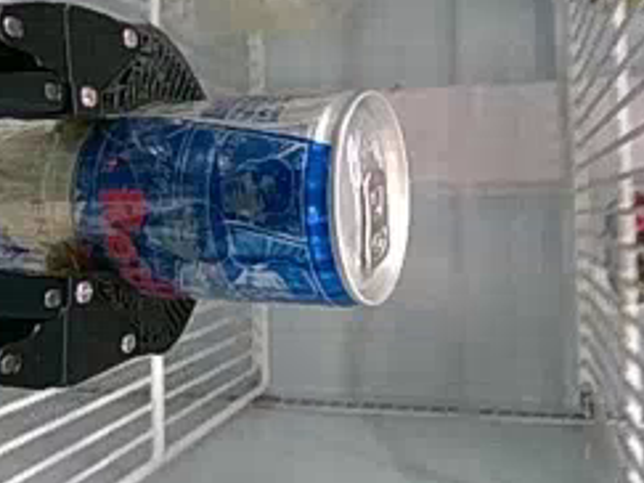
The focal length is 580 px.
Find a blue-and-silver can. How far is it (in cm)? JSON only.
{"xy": [231, 200], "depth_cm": 12.5}
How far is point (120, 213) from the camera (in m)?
0.134
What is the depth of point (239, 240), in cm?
12.5
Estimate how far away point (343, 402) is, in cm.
50.2
